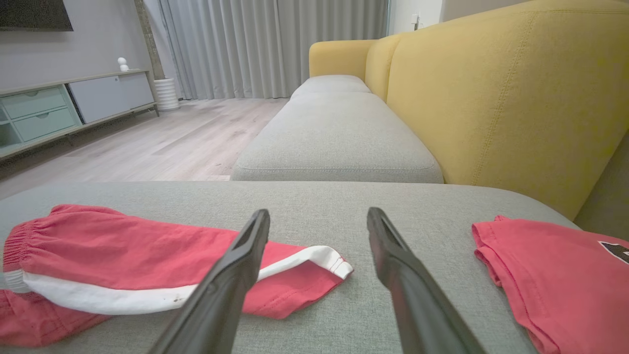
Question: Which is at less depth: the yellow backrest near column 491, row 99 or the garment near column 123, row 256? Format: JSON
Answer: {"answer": "garment"}

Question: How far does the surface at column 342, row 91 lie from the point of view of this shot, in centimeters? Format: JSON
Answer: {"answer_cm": 150.4}

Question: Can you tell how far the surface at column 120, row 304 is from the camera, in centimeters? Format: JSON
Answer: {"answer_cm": 19.0}

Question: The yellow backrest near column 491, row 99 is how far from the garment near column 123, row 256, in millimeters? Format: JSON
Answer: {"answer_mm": 645}

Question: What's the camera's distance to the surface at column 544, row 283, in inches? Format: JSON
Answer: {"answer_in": 8.2}

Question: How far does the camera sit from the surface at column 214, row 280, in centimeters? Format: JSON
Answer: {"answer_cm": 7.1}

